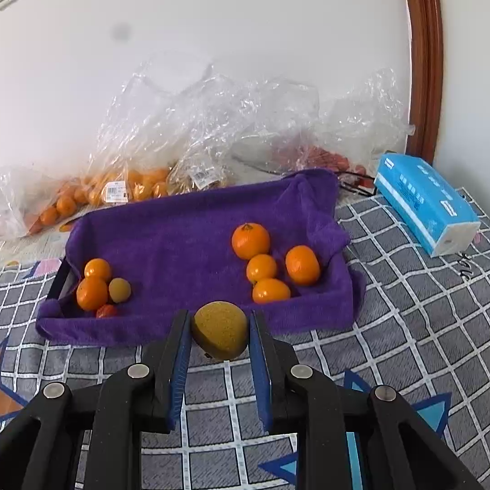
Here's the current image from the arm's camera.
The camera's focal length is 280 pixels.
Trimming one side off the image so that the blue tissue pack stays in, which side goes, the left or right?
Left.
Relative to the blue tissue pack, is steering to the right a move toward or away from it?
Toward.
